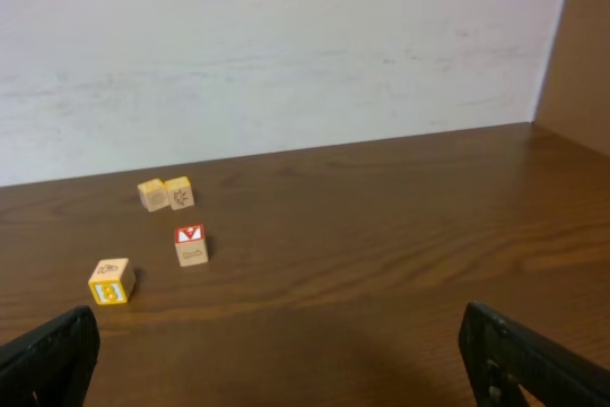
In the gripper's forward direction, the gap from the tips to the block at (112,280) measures 0.199 metres.
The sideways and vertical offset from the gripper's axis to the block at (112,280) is 0.146 metres to the left and 0.132 metres down.
